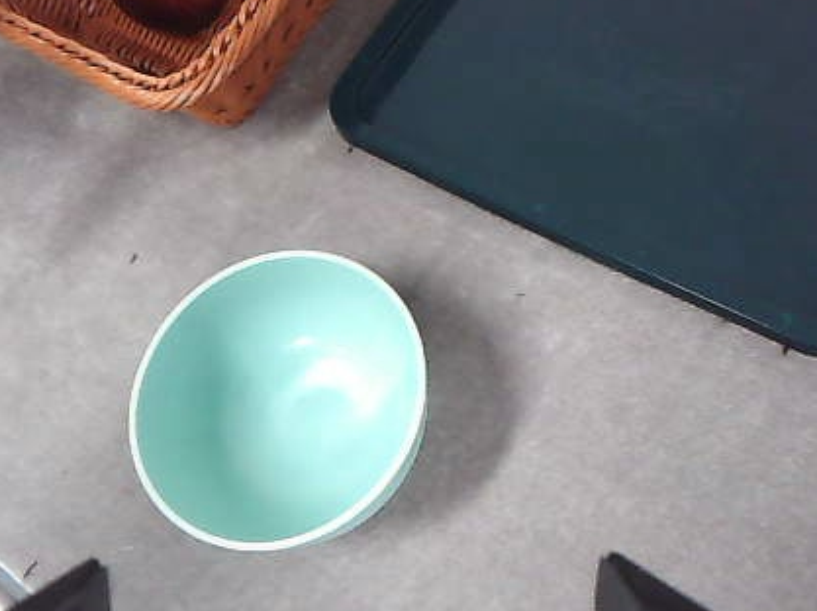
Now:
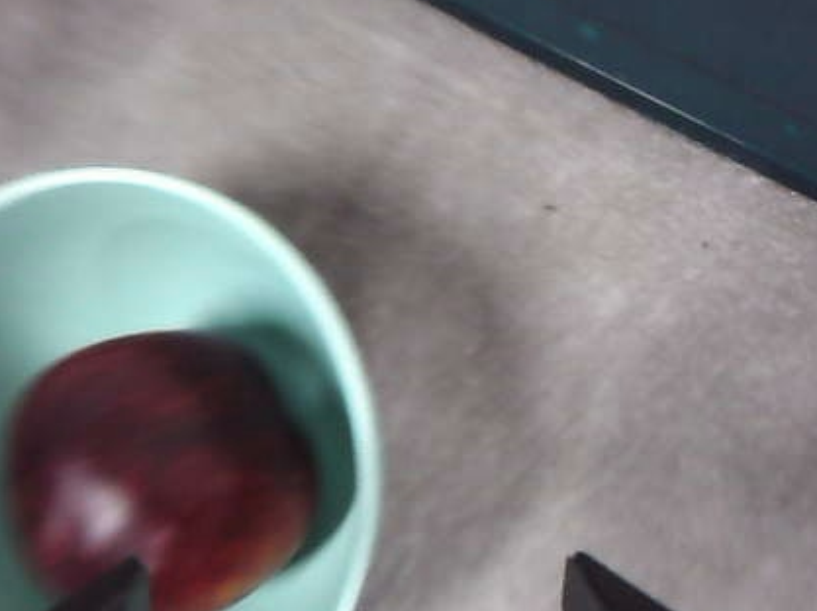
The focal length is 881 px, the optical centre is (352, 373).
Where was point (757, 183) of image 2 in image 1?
[628, 281]
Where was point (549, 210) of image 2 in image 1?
[520, 296]
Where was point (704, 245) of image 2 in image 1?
[601, 312]
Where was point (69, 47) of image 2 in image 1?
[257, 216]
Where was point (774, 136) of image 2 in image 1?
[633, 256]
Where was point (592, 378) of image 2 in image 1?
[543, 379]
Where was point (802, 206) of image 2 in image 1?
[650, 292]
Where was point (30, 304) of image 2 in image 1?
[242, 330]
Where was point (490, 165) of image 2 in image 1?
[489, 274]
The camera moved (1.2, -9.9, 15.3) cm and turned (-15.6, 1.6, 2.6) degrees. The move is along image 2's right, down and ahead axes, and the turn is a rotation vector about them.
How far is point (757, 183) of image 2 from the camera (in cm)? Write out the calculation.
In image 1: (628, 281)
Lens distortion: small
Corrected for the turn = (628, 281) rotated by (15.6, -1.6, -2.6) degrees = (609, 14)
Parallax in y = 14 − 183 = -169 px
Pixels from centre = 14 − 373 = -359 px
Depth = (focal length × move down − pixels from centre × move ahead) ÷ parallax = (881 × (-9.9) − (-359) × 15.3) ÷ (-169) = (-8721.9 − (-5492.7)) ÷ (-169) = -3229.2 ÷ (-169) = 19.1 cm
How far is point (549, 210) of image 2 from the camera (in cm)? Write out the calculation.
In image 1: (520, 296)
Lens distortion: small
Corrected for the turn = (520, 296) rotated by (15.6, -1.6, -2.6) degrees = (495, 35)
Parallax in y = 35 − 210 = -175 px
Pixels from centre = 35 − 373 = -338 px
Depth = (focal length × move down − pixels from centre × move ahead) ÷ parallax = (881 × (-9.9) − (-338) × 15.3) ÷ (-175) = (-8721.9 − (-5171.4)) ÷ (-175) = -3550.5 ÷ (-175) = 20.3 cm
